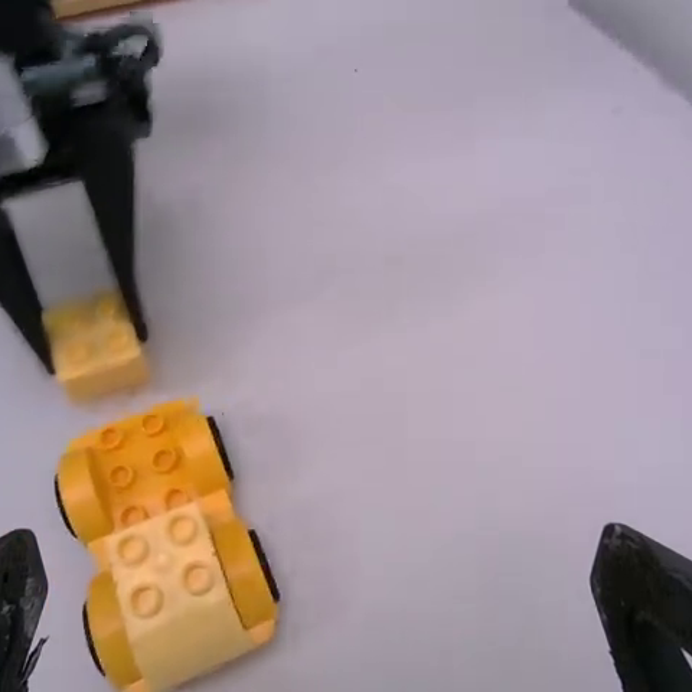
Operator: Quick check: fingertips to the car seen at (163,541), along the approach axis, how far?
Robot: Measured along the approach axis, the fingertips are short of the car seen at (163,541) by 6.4 cm.
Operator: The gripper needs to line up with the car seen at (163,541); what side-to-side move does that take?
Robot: The sideways correction needed to align the end effector with the car seen at (163,541) is 4.9 cm left.
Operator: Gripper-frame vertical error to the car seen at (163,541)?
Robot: The gripper's vertical error to the car seen at (163,541), expressed in its own frame, is 5.9 cm down.
